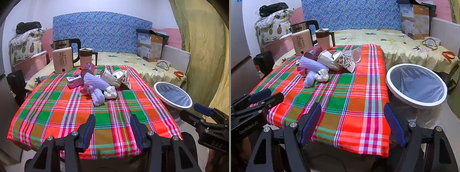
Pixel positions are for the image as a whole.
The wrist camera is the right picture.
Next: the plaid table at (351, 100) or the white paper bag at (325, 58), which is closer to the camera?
plaid table
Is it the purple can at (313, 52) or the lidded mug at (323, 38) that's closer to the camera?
purple can
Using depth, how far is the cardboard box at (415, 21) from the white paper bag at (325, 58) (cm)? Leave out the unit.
128.8
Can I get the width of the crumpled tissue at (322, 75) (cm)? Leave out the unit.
4.6
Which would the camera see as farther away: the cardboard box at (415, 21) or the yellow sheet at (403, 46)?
cardboard box
